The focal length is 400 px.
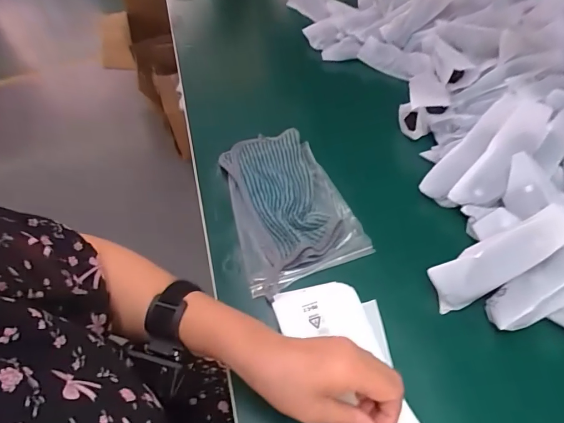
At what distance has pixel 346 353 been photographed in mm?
305

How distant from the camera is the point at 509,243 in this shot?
39.8cm

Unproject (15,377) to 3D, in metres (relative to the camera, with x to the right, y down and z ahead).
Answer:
(-0.137, 0.085, 0.207)

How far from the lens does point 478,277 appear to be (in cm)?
39.1

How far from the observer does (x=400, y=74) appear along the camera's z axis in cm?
65.6

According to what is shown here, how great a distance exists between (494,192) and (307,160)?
9.22 inches

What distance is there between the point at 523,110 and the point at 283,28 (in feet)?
3.67

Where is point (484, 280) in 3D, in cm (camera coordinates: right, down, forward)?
(20.1, 6.9, 39.2)

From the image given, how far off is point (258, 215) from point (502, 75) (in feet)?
1.28

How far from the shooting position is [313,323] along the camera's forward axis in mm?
386

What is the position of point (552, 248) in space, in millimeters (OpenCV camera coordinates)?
(264, 36, 384)

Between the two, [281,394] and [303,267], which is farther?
[303,267]

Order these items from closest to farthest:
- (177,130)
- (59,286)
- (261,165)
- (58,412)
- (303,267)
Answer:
(58,412), (59,286), (303,267), (261,165), (177,130)

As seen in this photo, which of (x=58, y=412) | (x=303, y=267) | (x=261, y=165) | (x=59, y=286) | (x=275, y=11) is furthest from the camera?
(x=275, y=11)

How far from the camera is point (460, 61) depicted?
0.57 metres

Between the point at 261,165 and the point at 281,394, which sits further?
the point at 261,165

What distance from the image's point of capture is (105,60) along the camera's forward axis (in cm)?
165.8

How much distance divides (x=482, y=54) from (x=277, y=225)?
43.5 centimetres

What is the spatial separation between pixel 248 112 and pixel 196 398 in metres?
1.40

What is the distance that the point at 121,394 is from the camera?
0.26m

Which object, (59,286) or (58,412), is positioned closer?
(58,412)

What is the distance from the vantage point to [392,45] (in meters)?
0.67
